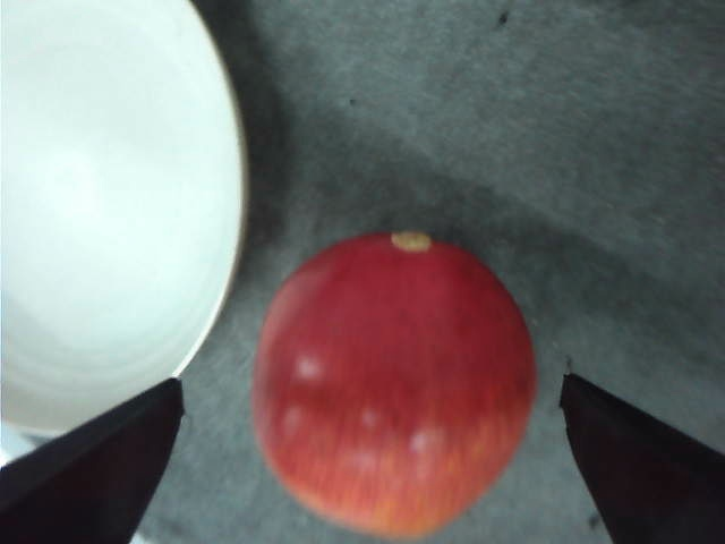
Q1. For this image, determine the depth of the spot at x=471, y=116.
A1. 169 mm

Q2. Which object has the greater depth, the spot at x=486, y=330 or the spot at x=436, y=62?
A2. the spot at x=436, y=62

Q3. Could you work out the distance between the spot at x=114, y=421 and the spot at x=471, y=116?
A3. 134 mm

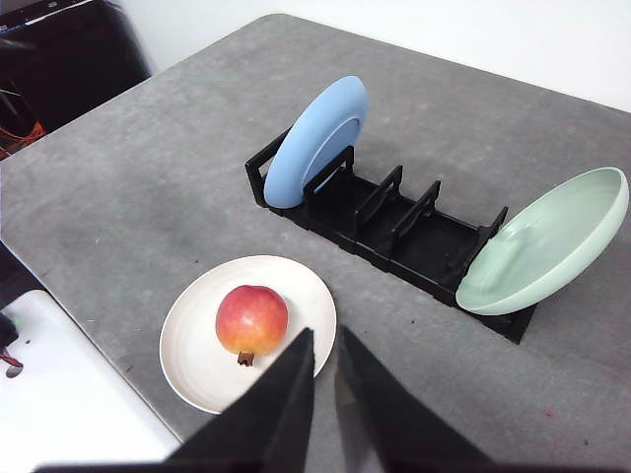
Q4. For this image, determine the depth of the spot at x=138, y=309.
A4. 565 mm

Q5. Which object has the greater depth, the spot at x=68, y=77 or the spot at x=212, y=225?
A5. the spot at x=68, y=77

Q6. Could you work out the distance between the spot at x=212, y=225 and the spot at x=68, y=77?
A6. 1288 mm

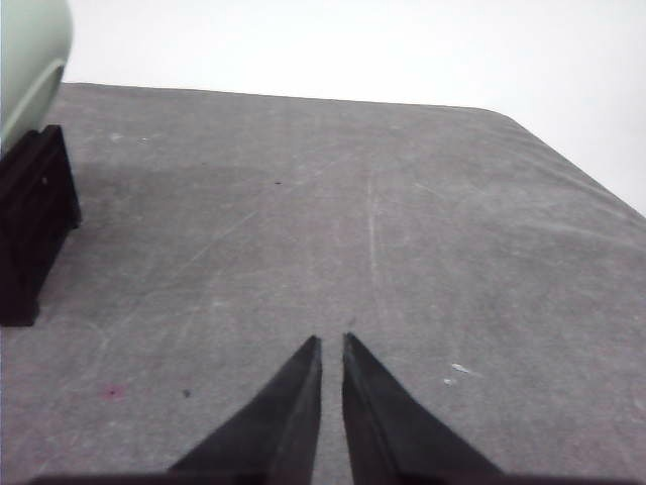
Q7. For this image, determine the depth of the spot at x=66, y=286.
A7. 297 mm

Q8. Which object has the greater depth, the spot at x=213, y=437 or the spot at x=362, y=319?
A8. the spot at x=362, y=319

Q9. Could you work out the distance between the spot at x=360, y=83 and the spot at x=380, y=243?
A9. 391 mm

